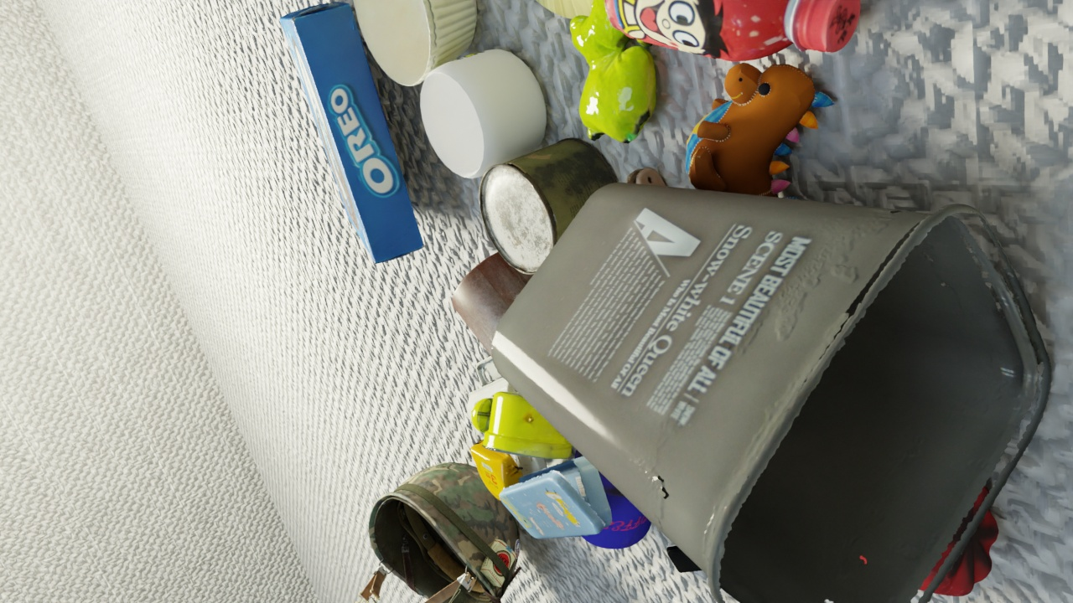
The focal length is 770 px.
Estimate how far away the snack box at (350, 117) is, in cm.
78.7
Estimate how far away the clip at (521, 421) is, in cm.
83.8
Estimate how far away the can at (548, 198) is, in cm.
61.0
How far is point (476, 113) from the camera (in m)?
0.61
